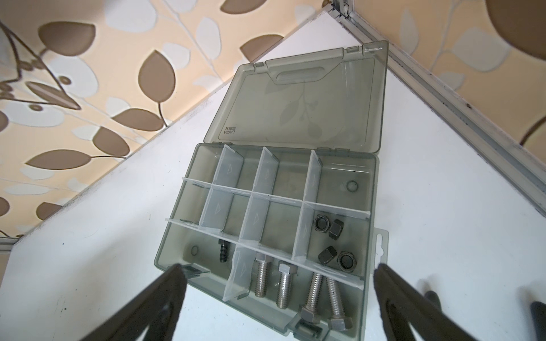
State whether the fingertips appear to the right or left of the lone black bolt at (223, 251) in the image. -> Right.
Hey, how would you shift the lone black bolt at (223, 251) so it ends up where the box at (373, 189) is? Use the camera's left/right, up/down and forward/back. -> Right: 188mm, up: 99mm, back: 83mm.
